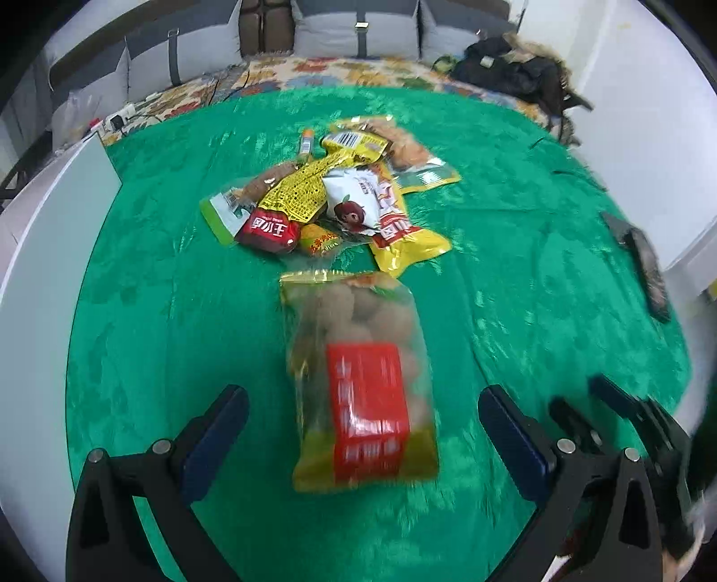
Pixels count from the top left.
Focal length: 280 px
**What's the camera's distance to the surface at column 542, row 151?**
37.2 cm

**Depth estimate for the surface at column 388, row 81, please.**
63.3 cm

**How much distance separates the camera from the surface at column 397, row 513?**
13.3 cm

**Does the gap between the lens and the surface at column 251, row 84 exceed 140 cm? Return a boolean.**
False

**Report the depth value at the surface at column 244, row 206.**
22.5 cm

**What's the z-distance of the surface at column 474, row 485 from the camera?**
14.3 cm

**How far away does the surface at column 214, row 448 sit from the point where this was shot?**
7.2 cm

